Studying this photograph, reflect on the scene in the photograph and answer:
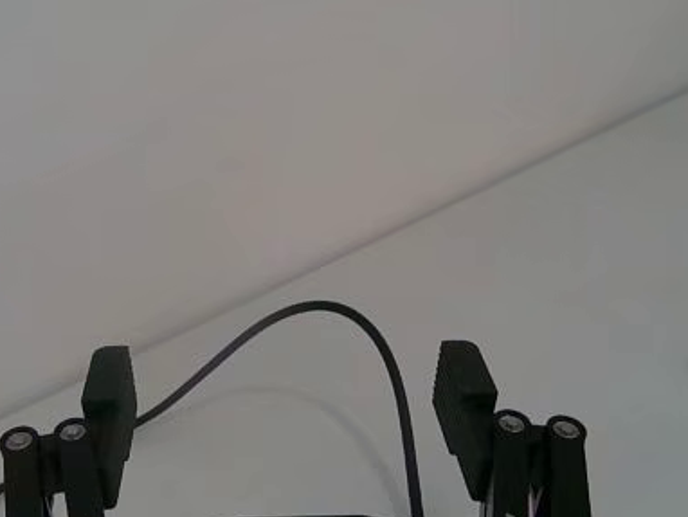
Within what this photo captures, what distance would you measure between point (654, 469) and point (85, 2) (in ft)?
1.200

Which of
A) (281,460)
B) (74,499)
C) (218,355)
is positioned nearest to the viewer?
(74,499)

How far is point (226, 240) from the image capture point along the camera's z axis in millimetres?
464

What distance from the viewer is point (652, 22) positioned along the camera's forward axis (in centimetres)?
66.3

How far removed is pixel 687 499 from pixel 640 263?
0.705 feet

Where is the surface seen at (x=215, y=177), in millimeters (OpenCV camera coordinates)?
(-82, -51, 445)

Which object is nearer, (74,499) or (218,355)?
(74,499)

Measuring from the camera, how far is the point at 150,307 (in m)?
0.443

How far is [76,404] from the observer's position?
416 millimetres

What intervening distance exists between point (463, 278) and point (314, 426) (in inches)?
6.71

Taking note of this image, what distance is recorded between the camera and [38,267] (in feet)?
1.289

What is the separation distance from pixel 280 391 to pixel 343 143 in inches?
7.05

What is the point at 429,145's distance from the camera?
1.788 ft

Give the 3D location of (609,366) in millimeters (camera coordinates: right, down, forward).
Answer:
(146, 60, 408)

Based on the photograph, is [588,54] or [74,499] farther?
[588,54]

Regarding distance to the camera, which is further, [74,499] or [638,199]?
[638,199]

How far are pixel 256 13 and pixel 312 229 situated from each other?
0.150m

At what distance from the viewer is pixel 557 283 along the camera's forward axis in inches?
19.39

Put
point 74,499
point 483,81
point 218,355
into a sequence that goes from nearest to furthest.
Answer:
1. point 74,499
2. point 218,355
3. point 483,81

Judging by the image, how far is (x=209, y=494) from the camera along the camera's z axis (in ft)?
1.168

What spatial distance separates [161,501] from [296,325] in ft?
0.547

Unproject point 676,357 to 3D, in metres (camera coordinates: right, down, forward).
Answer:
(0.181, 0.055, 0.409)

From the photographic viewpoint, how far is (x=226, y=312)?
48.5 centimetres
